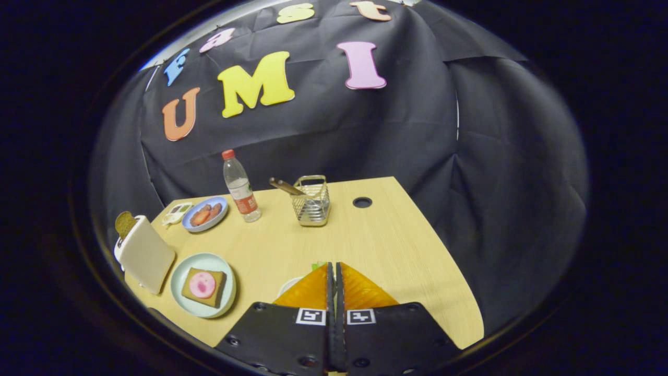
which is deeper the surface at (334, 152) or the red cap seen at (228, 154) The surface at (334, 152).
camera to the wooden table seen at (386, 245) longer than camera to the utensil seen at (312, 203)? No.
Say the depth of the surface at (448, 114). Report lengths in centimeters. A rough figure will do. Approx. 58 cm.
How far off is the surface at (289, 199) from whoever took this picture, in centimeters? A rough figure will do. Approx. 56 cm.
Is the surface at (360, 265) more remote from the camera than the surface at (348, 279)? Yes.
